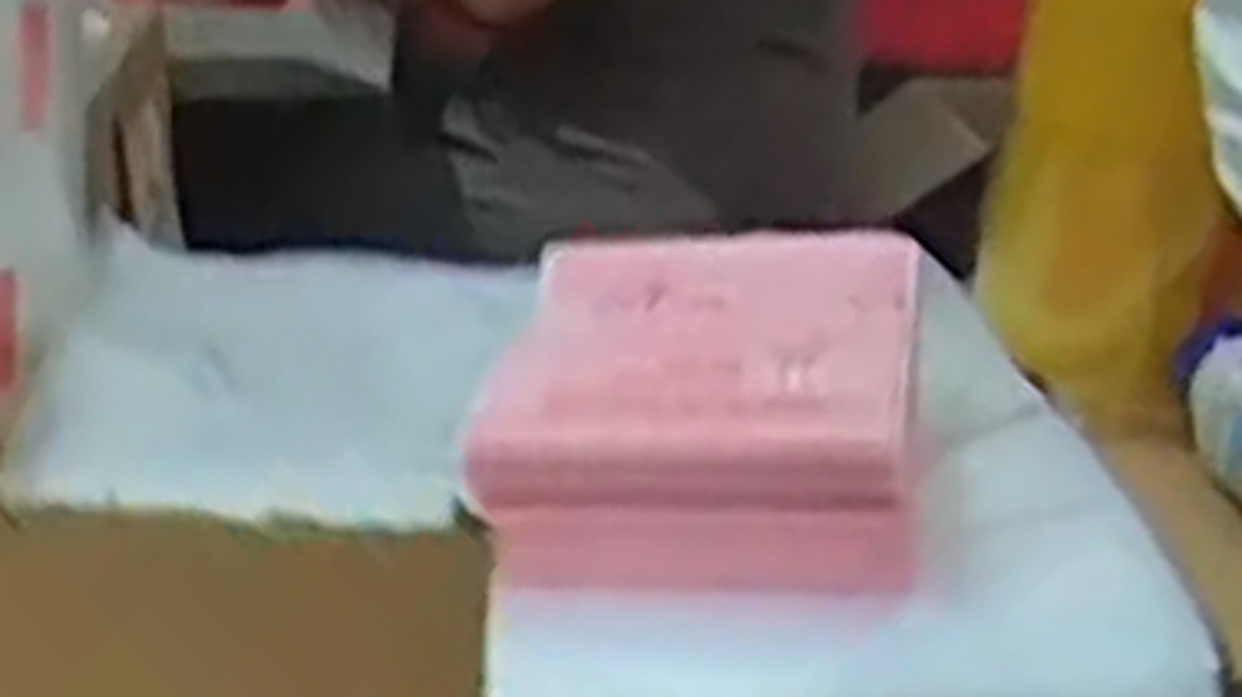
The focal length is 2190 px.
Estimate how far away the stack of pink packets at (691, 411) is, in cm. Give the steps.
Opposite edges: (464, 435), (917, 435)
Actual size ≈ 14.3 cm
Size in pixels = 917 − 464 = 453 px
Depth = focal length × actual size / size in pixels = 2190 × 14.3 / 453 = 69.1 cm
